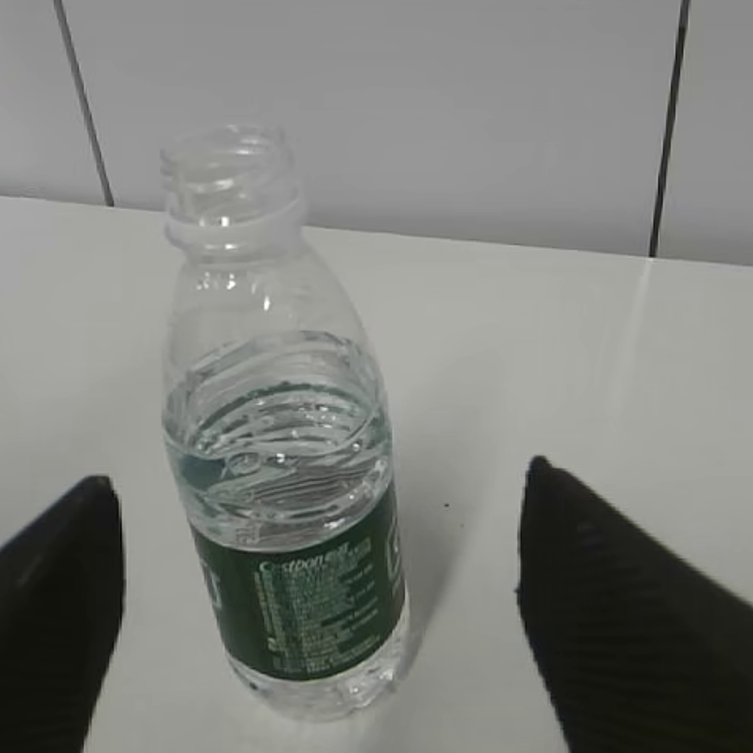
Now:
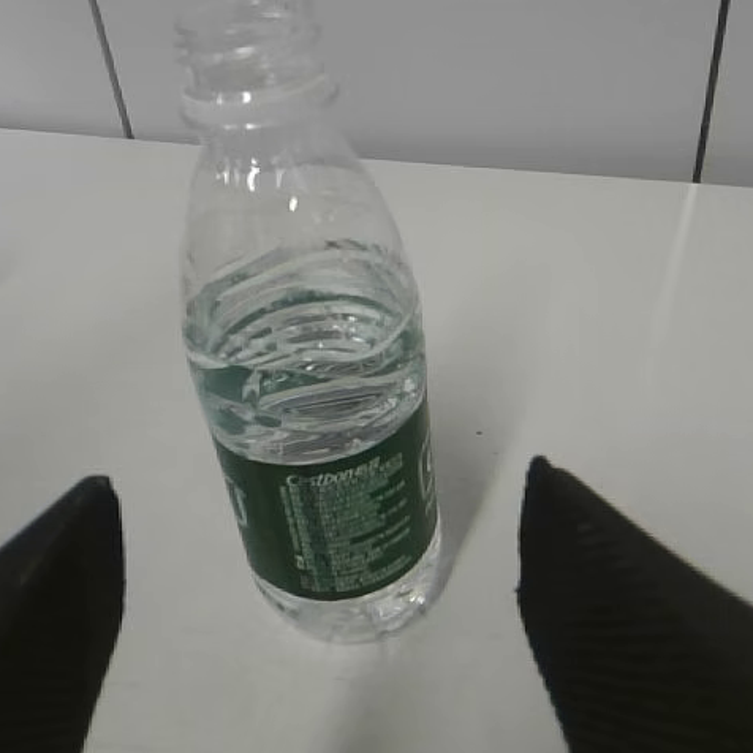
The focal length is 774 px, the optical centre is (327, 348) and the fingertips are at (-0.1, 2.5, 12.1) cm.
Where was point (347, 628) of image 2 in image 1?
[318, 707]
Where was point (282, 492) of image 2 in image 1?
[256, 578]
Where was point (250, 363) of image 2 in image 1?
[226, 453]
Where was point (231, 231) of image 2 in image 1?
[210, 327]
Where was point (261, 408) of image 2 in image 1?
[236, 498]
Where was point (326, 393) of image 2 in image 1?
[299, 481]
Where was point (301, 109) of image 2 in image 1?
[276, 230]
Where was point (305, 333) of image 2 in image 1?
[279, 422]
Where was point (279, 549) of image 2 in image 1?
[252, 630]
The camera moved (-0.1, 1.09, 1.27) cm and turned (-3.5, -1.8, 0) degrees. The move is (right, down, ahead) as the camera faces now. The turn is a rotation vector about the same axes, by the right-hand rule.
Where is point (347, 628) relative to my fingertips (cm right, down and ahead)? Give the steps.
Same point in image 1: (318, 707)
Lens distortion: small, but the shift is too small to rely on once the turn is undone
Depth ≈ 22.8 cm
Right of the camera = (x - centre x) × depth / focal length = (347 - 327) × 22.8 / 774 = 0.6 cm
Down from the camera = (y - centre y) × depth / focal length = (628 - 348) × 22.8 / 774 = 8.2 cm
From the fingertips = (right, down, depth) - fingertips = (0.6, 8.2, 22.8) - (-0.1, 2.5, 12.1) = (0.7, 5.7, 10.7) cm
Would the fingertips close on that exact spot? no
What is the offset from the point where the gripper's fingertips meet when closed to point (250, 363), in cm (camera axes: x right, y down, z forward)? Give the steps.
Same point in image 1: (226, 453)
Lens distortion: small
Corrected for the turn = (226, 453) rotated by (3.5, 1.8, 0) degrees = (251, 405)
Disparity in y = 405 - 363 = 42 px
Pixels from centre = 405 - 348 = 57 px
Depth = (focal length × move down - pixels from centre × move ahead) / disparity = (774 × 1.09 - 57 × 1.27) / 42 = (843.66 - 72.39) / 42 = 771.27 / 42 = 18.4 cm
Right of the camera = (x - centre x) × depth / focal length = (250 - 327) × 18.4 / 774 = -1.8 cm
Down from the camera = (y - centre y) × depth / focal length = (363 - 348) × 18.4 / 774 = 0.4 cm
From the fingertips = (right, down, depth) - fingertips = (-1.8, 0.4, 18.4) - (-0.1, 2.5, 12.1) = (-1.7, -2.1, 6.3) cm
Would the fingertips close on that exact spot? no
